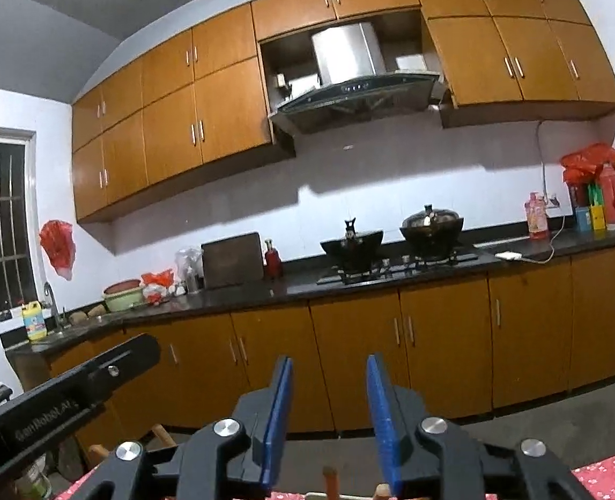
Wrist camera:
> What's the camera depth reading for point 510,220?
5.3 ft.
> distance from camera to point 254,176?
6.6 ft.
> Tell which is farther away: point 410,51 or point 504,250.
Point 410,51.
